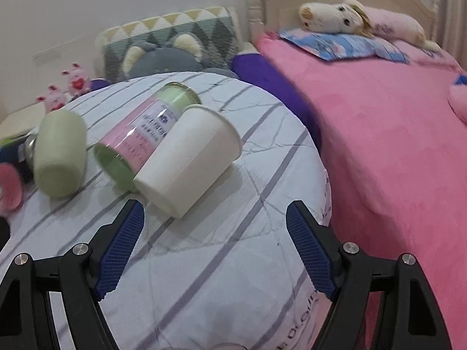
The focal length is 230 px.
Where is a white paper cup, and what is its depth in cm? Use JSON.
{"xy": [202, 142], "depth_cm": 18.6}
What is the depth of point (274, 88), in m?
0.69
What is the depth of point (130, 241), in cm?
9.5
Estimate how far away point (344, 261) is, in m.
0.06
